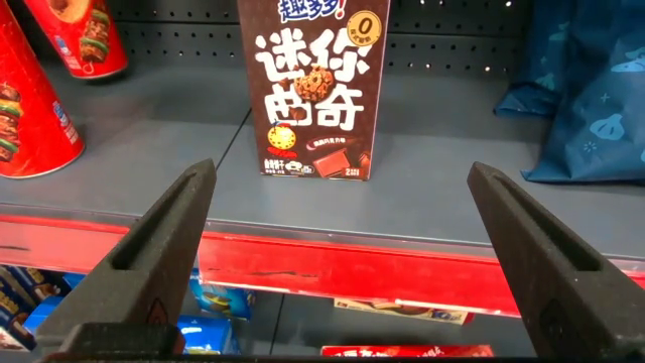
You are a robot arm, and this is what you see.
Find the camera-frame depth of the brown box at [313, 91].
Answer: The depth at the brown box at [313, 91] is 24.0 cm.
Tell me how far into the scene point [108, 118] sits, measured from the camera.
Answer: Point [108, 118] sits 36.2 cm from the camera.
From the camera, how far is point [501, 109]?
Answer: Looking through the camera, point [501, 109] is about 37.7 cm away.
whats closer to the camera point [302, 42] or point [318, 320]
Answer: Between point [302, 42] and point [318, 320], the one closer to the camera is point [302, 42].
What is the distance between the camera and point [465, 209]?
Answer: Point [465, 209] sits 25.2 cm from the camera.
